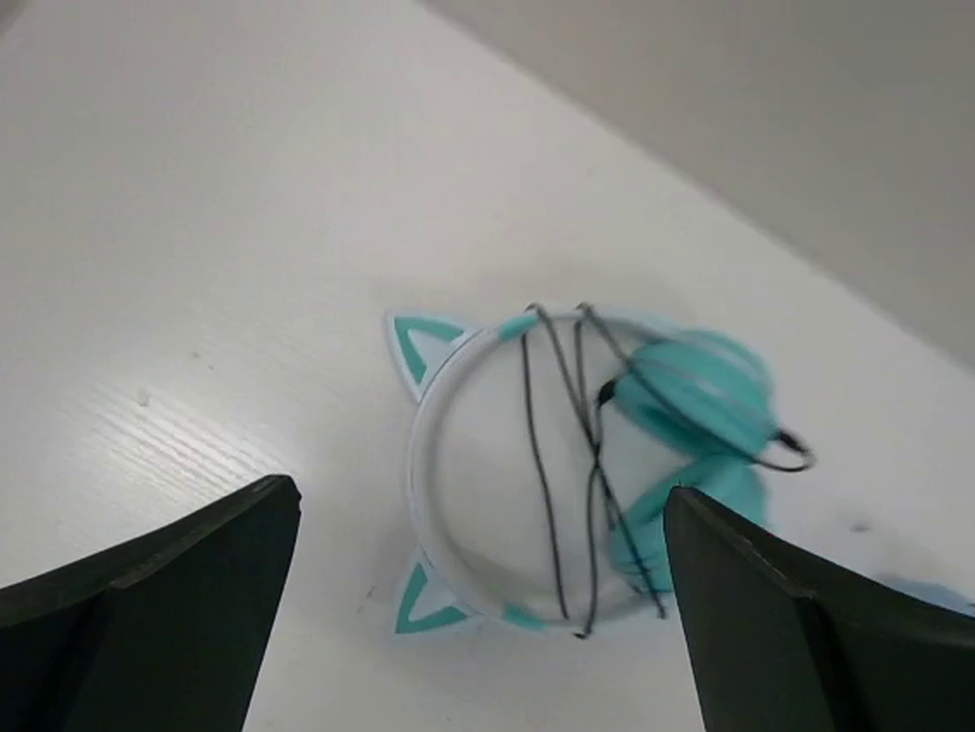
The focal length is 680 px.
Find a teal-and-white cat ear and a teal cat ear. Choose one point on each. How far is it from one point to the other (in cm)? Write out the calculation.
Teal-and-white cat ear: at (422, 340), depth ≈ 37.1 cm
Teal cat ear: at (426, 607), depth ≈ 36.0 cm
Offset in the image plane ≈ 14.3 cm
Depth offset = 37.1 − 36.0 = 1.1 cm
Distance = √(offset in the image plane² + depth offset²) = √(14.3² + 1.1²) = 14.3 cm
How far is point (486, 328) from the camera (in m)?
0.38
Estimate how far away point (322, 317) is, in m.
0.36
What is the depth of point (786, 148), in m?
0.38
